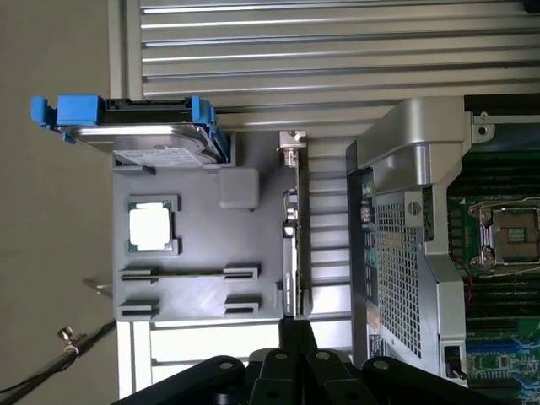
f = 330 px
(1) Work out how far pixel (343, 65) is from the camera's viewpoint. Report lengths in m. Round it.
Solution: Its depth is about 0.38 m.
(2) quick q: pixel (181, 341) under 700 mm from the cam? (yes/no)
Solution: Yes.
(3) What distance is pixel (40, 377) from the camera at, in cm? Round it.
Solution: It's about 44 cm away.
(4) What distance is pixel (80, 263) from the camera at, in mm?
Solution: About 1212 mm.
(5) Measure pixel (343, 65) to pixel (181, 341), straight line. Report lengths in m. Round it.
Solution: 0.37 m
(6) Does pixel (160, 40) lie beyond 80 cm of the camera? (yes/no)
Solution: No.
